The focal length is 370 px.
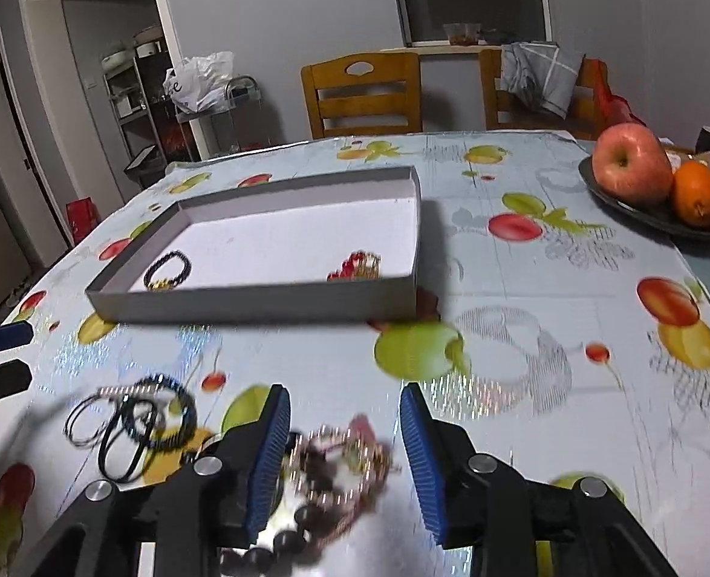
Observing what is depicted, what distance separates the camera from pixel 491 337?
0.218 meters

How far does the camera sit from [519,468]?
0.483 feet

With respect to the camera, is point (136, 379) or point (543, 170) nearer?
point (136, 379)

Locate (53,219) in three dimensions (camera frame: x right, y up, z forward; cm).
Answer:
(-277.5, 67.8, 257.1)

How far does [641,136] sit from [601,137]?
49mm

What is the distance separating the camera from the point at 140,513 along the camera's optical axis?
5.7 centimetres

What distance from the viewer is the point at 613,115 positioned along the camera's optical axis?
83.1cm

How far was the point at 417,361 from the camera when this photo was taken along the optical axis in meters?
0.212

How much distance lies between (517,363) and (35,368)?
41.3cm

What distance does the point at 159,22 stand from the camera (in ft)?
6.773

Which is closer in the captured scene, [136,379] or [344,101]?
[136,379]

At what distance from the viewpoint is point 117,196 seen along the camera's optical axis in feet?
7.240

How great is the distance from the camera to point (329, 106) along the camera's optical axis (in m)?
1.187

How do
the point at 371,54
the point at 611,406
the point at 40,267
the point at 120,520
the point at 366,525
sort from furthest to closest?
the point at 40,267 > the point at 371,54 > the point at 611,406 > the point at 366,525 > the point at 120,520

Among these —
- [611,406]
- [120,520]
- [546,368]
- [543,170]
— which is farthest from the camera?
[543,170]

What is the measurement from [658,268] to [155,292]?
1.345 feet

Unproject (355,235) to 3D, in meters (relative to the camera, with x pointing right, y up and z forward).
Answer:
(0.000, 0.048, 0.339)

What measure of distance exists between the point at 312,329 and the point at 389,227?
0.140m

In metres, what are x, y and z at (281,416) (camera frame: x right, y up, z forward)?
(-0.021, -0.036, 0.100)

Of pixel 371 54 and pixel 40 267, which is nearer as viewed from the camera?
pixel 371 54

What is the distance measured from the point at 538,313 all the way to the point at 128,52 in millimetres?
2803

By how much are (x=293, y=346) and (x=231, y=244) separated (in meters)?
0.178

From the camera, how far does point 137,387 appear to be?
0.710ft
